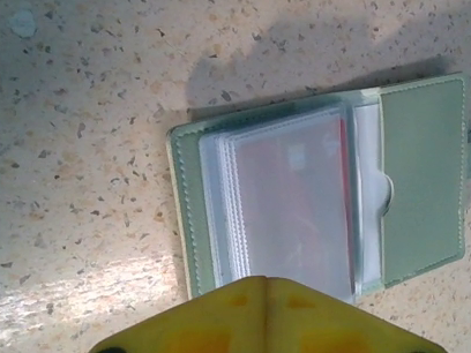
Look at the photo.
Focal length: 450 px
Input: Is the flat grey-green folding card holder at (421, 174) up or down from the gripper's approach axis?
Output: down
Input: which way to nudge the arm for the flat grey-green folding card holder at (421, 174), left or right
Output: right
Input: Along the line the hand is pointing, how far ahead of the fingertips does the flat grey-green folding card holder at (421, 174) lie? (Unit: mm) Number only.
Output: 126
